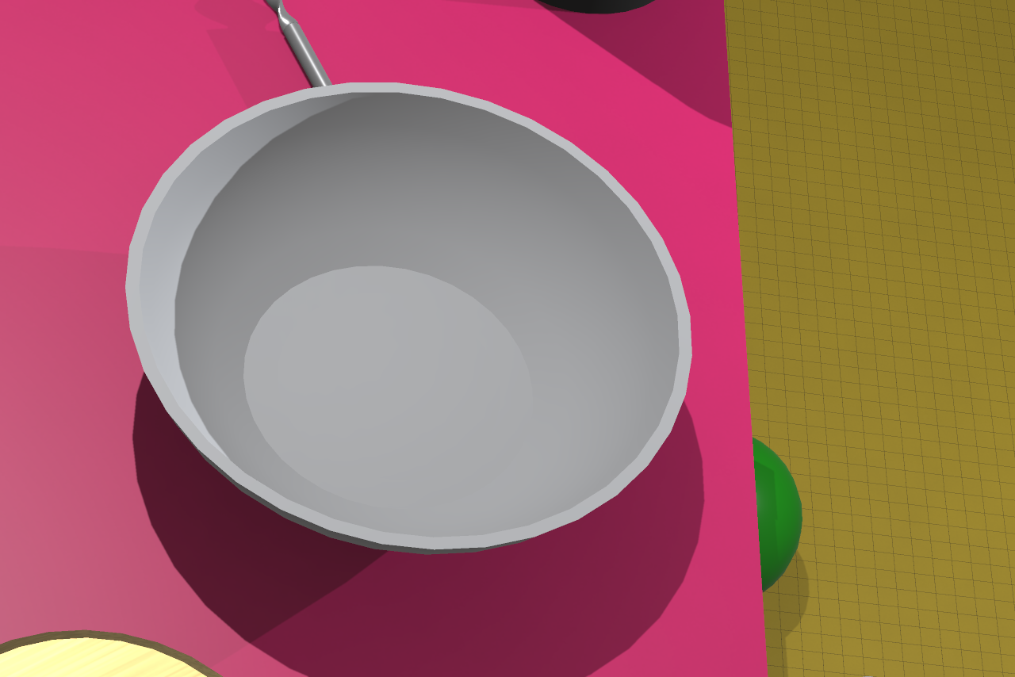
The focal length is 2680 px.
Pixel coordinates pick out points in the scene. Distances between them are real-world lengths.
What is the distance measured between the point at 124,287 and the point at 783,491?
1.521 ft

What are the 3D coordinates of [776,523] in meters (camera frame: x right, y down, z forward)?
(0.104, 0.072, 1.037)

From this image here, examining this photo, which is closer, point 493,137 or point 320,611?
point 320,611

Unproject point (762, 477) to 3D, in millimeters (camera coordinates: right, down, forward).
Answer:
(99, 54, 1038)

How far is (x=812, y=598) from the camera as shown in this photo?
1.095 meters

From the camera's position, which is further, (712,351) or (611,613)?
(712,351)

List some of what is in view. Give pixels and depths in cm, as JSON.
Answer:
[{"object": "bowl", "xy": [407, 317], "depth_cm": 63.6}]

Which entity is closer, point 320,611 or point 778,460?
point 320,611

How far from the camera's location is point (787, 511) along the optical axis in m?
1.042

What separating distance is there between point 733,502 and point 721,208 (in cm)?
8.9

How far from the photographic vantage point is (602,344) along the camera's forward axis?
0.627m

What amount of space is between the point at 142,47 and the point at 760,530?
0.432 metres

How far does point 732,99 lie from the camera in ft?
4.093

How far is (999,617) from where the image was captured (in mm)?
1109

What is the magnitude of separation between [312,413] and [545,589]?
0.220 ft

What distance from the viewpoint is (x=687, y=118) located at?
0.697 m

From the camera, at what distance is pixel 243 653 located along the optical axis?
1.903 ft

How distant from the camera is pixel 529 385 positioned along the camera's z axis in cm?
63.2
